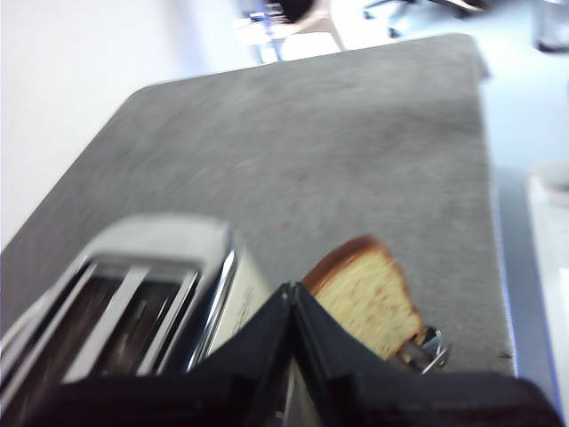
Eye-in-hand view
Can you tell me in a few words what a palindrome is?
a word that reads the same backwards
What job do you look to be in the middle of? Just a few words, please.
putting bread in a toaster
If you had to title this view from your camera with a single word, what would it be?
Toasting
Relative to the camera, is the point at (18, 127) farther off than the bread seen at (364, 294)? (yes/no)
Yes
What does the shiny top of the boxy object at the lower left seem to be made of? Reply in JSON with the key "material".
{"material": "metal"}
Using depth, how far is the toaster seen at (134, 294) from the bread seen at (364, 294)? Tell me briefly.
About 0.176 m.
